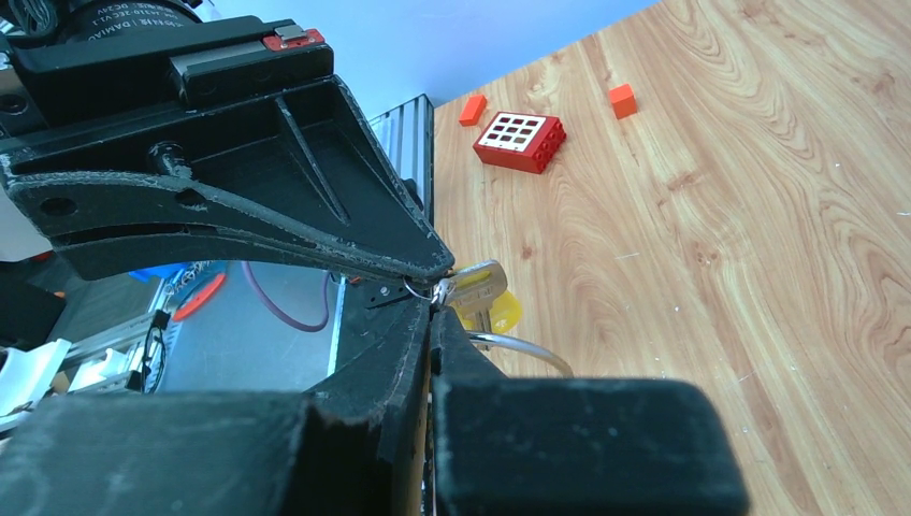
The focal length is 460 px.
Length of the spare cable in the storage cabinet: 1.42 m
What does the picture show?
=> A black gripper holds a key by its ring near the edge of a wood-grain table, with a few red and orange blocks lying further back.
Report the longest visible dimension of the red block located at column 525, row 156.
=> Approximately 10.2 centimeters.
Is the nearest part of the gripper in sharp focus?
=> No, the dark gripper parts closest to the camera look blurry.
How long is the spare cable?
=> The spare cable is 1.42 m long.
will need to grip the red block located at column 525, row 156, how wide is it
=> About 7.1 centimeters across.
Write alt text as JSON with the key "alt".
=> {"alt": "A black robot gripper holding a key on a ring above a wood-grain tabletop with red and orange blocks"}
